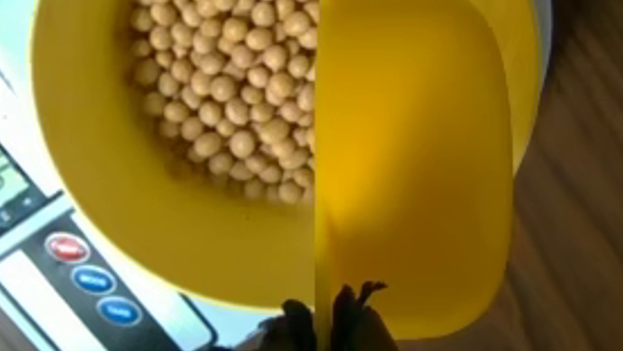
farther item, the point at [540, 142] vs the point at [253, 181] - the point at [540, 142]
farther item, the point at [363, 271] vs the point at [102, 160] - the point at [102, 160]
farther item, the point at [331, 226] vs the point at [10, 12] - the point at [10, 12]
